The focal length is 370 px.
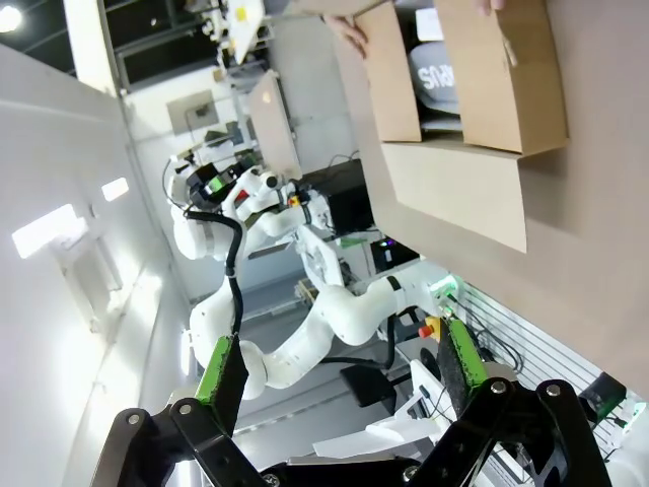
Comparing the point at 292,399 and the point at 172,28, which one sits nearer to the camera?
the point at 292,399

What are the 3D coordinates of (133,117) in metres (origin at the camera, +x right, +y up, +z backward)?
(-3.203, 2.273, -5.334)

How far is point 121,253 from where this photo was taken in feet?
11.939

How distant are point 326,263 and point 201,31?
533.0 cm

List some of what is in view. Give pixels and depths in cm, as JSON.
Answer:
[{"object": "box", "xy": [502, 71], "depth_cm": 33.3}]

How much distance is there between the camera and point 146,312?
149.68 inches

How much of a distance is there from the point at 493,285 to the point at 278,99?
152.0 centimetres

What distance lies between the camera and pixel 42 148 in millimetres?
2319

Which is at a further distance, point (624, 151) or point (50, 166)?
point (50, 166)

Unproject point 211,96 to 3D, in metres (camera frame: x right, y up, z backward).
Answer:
(-1.915, 2.636, -5.675)

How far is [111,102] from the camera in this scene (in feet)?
15.558

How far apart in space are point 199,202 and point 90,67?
229.23 inches

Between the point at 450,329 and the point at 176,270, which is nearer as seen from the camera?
the point at 450,329

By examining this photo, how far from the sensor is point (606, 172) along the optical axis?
0.343m

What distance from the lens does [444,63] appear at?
44.1 cm

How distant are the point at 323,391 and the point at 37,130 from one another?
384.4cm

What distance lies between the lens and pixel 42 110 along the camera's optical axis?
239.2cm

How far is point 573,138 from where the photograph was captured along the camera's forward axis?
375mm
